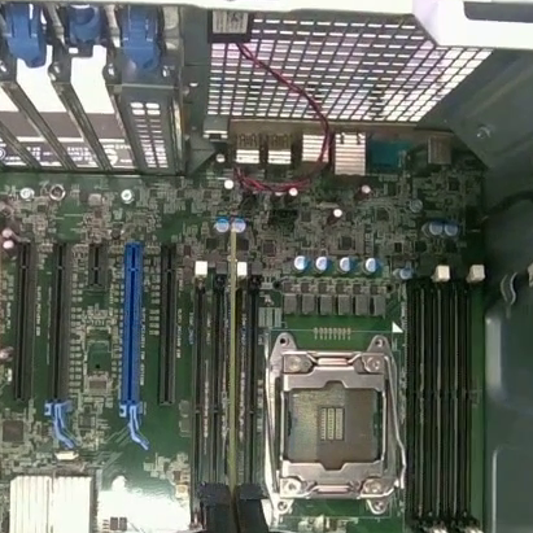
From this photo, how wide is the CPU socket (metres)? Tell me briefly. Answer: It's about 0.076 metres across.
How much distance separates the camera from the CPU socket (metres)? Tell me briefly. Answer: Maybe 0.292 metres.
